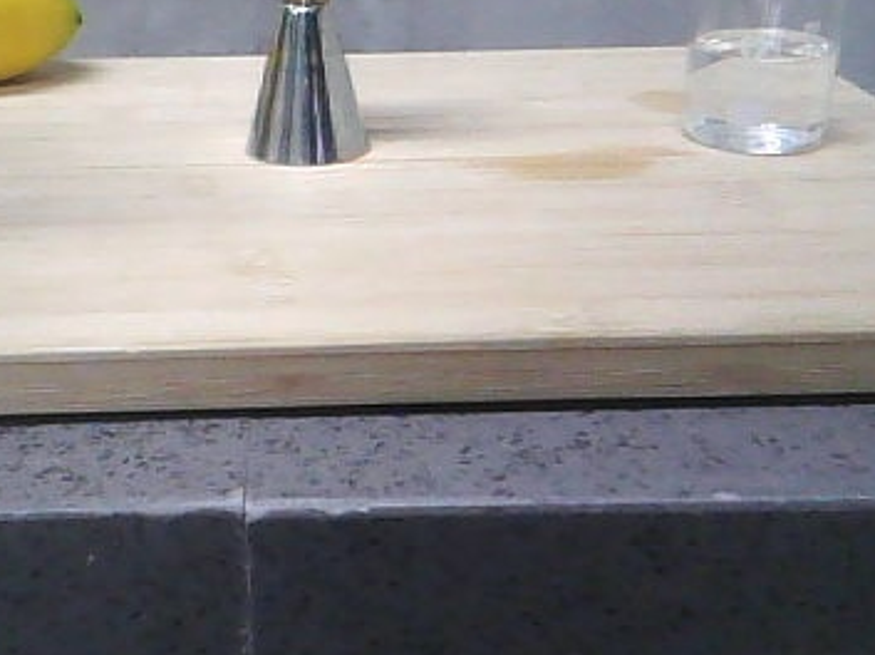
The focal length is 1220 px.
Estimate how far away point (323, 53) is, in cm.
38.2
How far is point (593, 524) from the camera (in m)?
0.244
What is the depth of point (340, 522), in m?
0.244
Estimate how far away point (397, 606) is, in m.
0.251
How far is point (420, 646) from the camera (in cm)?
25.5
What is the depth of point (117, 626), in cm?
25.3
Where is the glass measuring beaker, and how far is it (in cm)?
(757, 85), 37.3 cm
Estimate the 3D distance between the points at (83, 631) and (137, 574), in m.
0.019
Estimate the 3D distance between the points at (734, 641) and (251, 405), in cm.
11.4
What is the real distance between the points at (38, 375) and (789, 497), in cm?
15.9
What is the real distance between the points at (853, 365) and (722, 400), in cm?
3.0
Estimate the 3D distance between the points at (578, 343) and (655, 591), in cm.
5.5
